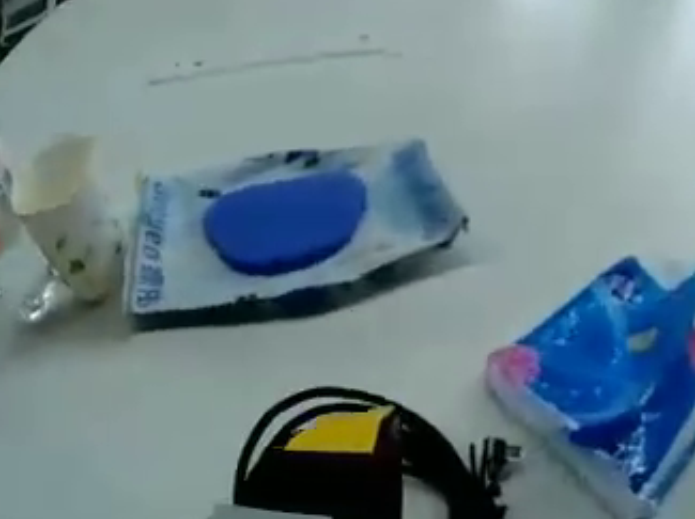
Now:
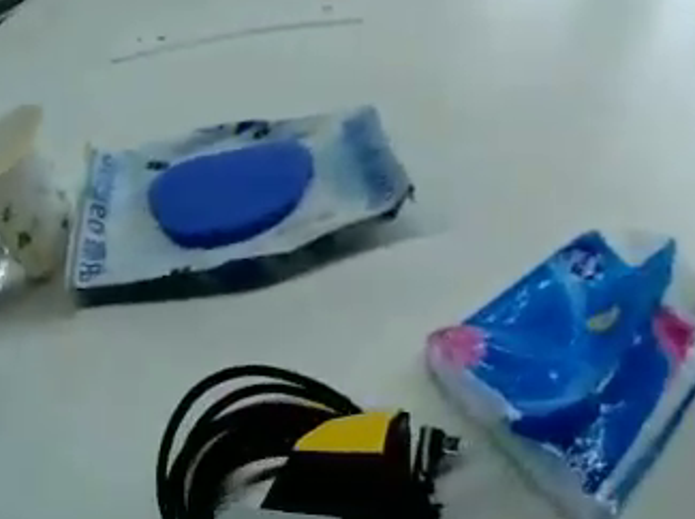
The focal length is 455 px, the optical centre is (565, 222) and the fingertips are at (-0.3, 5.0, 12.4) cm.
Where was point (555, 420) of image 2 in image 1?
[601, 429]
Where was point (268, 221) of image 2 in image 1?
[327, 250]
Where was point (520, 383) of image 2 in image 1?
[575, 397]
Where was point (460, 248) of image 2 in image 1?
[512, 275]
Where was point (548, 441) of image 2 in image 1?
[600, 448]
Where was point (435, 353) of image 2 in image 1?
[493, 372]
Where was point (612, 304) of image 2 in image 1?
[651, 325]
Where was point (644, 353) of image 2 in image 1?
[679, 369]
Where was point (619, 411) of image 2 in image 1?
[657, 420]
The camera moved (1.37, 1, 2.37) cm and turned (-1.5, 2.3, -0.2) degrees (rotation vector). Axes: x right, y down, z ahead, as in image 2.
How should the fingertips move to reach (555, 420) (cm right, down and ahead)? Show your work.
Same point in image 1: (601, 429)
Lens distortion: too large to triangulate
Depth by eye ≈ 16.3 cm
Right of the camera ≈ -0.4 cm
Down from the camera ≈ 7.6 cm
From the fingertips = (right, down, depth) - fingertips = (-0.4, 7.6, 16.3) - (-0.3, 5.0, 12.4) = (-0.1, 2.6, 3.9) cm
If I closed now, would that point be between the fingertips? no
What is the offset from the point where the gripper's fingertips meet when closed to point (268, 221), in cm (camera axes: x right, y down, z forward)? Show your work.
Same point in image 1: (327, 250)
Lens distortion: too large to triangulate
Depth by eye ≈ 20.2 cm
Right of the camera ≈ -15.6 cm
Down from the camera ≈ -0.1 cm
From the fingertips = (right, down, depth) - fingertips = (-15.6, -0.1, 20.2) - (-0.3, 5.0, 12.4) = (-15.3, -5.1, 7.8) cm
If I closed now, would that point be between the fingertips? no
